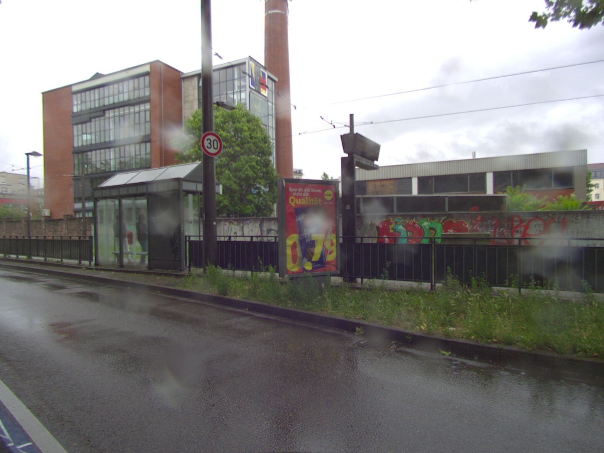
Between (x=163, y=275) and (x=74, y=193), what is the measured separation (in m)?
39.7

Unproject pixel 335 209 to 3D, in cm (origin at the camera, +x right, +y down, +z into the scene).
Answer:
(68, -34, 764)

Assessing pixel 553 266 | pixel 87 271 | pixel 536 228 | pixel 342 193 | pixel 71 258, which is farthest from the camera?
pixel 536 228

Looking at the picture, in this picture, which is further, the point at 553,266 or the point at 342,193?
the point at 342,193

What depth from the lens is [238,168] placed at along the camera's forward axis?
3133 cm

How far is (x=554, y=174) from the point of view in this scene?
23.5 m

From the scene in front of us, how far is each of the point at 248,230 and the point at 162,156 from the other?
21.5 metres

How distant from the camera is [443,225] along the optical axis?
16456 millimetres

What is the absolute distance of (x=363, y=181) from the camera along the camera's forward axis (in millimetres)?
24455

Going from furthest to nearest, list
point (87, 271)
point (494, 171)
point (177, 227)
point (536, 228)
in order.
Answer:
1. point (494, 171)
2. point (536, 228)
3. point (87, 271)
4. point (177, 227)

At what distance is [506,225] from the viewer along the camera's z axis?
15852mm

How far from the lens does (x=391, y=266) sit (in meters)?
7.62

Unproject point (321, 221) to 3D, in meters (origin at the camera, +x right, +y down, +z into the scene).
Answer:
(0.38, -0.10, 7.49)

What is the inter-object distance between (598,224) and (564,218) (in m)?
1.23

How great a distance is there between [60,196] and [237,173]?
2398 cm

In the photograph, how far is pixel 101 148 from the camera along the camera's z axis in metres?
40.5

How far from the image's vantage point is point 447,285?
716 cm

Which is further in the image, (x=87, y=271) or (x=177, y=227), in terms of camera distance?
(x=87, y=271)

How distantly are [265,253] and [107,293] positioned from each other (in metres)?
3.92

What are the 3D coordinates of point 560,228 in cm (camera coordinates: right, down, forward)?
(1046, 7, 1553)

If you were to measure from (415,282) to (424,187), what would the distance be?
16.4 metres

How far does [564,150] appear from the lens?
20.0 meters

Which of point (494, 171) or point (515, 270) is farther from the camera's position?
point (494, 171)
